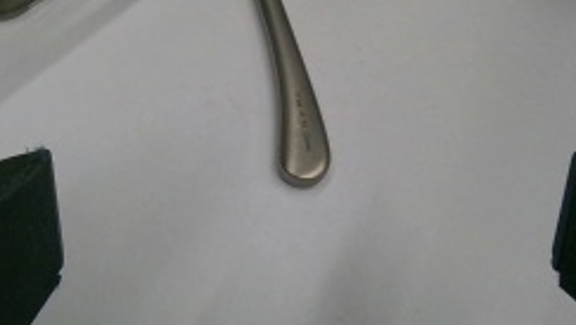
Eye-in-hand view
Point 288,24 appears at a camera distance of 8.9 inches.
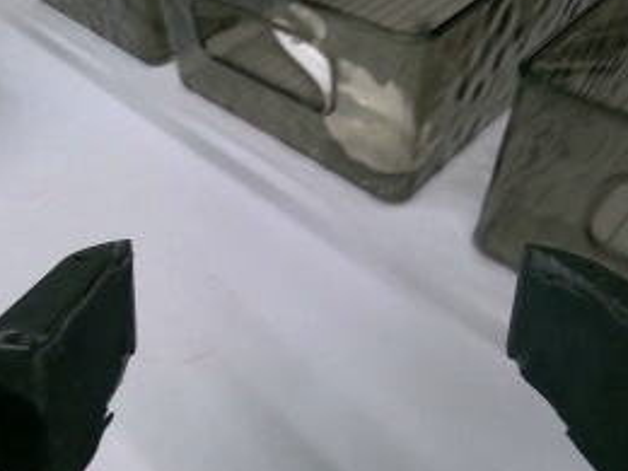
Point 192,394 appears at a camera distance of 6.7 inches.
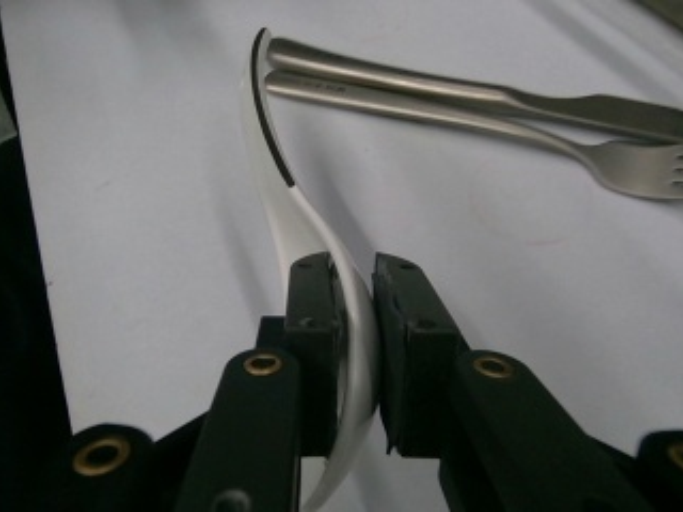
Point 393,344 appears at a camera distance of 3.2 inches.
